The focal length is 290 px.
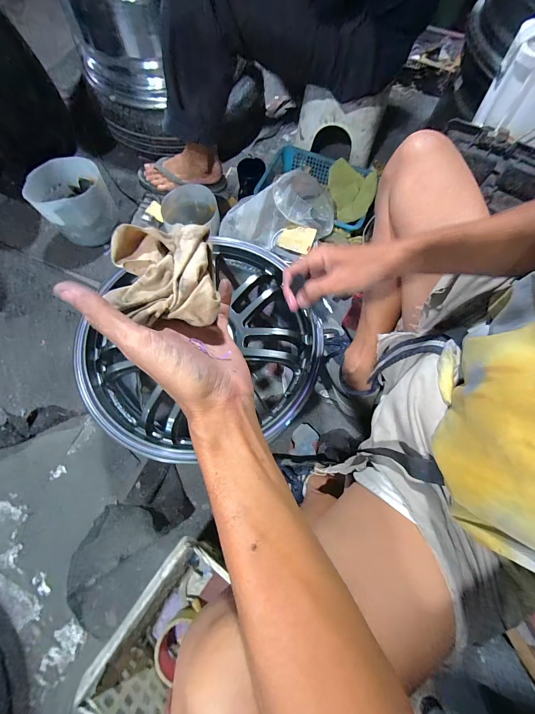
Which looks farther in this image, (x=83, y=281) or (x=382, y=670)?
(x=83, y=281)

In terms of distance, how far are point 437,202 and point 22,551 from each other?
38.10 inches

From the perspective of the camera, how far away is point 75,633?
1.783 ft

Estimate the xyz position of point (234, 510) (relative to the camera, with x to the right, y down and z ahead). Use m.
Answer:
(-0.020, 0.095, 0.178)

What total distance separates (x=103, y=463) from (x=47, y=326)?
0.367m

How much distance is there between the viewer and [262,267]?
1.985ft

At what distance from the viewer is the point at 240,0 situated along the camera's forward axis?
0.472m

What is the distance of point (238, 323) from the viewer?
0.541 metres

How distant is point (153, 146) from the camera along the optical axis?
2.700 ft

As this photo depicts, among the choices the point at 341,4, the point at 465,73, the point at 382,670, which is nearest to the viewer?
the point at 382,670

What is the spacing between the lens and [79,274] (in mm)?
773

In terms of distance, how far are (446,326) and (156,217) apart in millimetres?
782

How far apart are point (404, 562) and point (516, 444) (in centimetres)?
15.4

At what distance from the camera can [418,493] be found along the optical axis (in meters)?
0.320

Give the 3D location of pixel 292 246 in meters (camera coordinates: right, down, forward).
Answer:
(0.057, -0.248, 0.651)

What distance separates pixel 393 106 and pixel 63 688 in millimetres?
1721

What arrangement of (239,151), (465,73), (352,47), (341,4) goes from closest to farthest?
(341,4) → (352,47) → (465,73) → (239,151)

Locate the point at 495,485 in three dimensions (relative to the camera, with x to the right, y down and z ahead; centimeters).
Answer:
(15.8, 8.9, 20.0)

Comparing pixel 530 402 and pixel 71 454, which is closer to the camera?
pixel 530 402

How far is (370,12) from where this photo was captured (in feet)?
1.767

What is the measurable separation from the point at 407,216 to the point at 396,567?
17.44 inches

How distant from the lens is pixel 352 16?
1.760ft
